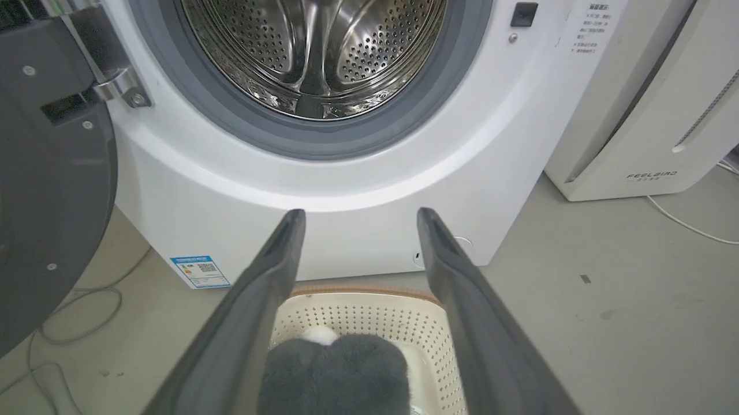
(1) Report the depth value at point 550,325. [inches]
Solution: 20.9 in
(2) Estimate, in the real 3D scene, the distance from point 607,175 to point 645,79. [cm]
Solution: 23.7 cm
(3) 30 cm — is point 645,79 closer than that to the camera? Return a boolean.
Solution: false
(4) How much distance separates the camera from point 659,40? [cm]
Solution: 48.3 cm
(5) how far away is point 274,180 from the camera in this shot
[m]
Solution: 0.408 m
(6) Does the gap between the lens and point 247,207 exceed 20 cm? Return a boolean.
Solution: true
